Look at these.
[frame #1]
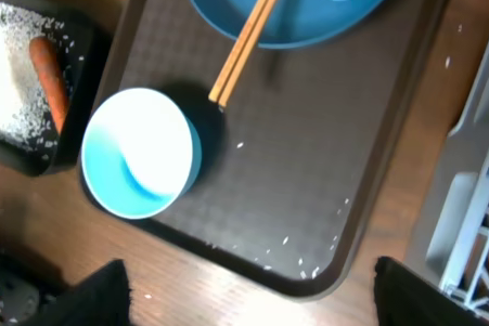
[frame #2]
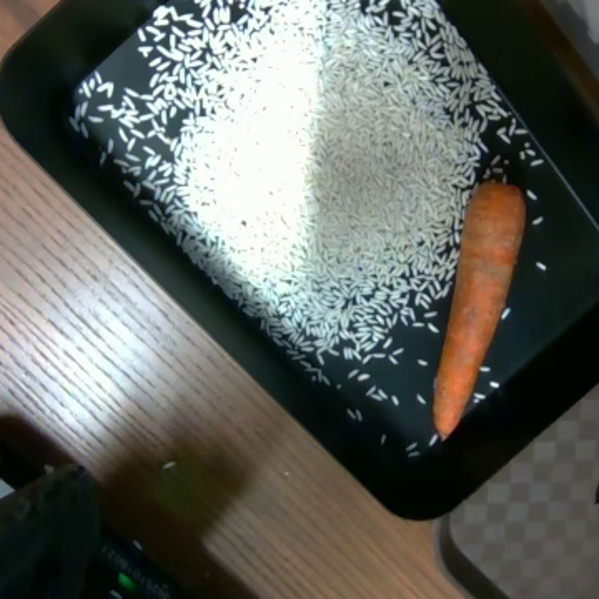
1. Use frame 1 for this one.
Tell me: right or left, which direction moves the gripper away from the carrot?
right
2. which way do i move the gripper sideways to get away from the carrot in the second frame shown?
left
